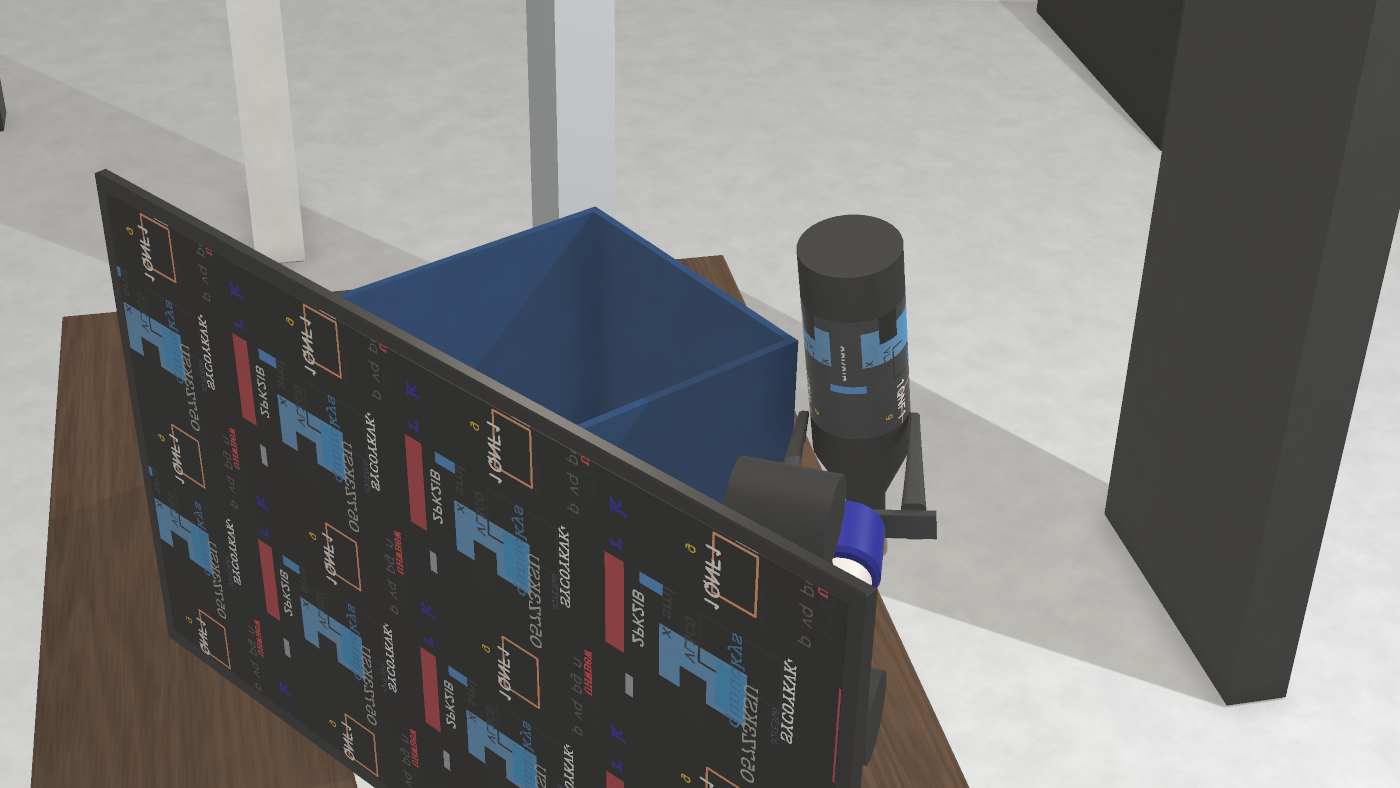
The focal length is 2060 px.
As far as I can tell, the spot at (x=997, y=530) is 3.1 m from the camera.
Relative to the camera, the bottle located at (x=856, y=350) sits at a depth of 1.5 m.
The Euclidean distance from the bottle located at (x=856, y=350) to the spot at (x=997, y=530) measures 1.7 m.
The estimated depth of the spot at (x=360, y=243) from the camera is 3.8 m.
Of the two, the spot at (x=662, y=380) and the spot at (x=1128, y=205), the one nearest the camera is the spot at (x=662, y=380).
The distance from the camera to the spot at (x=504, y=647) comes out to 1.1 m.
The camera sees the spot at (x=295, y=196) at a depth of 3.7 m.
The distance between the lens and the spot at (x=474, y=366) is 1.7 m.
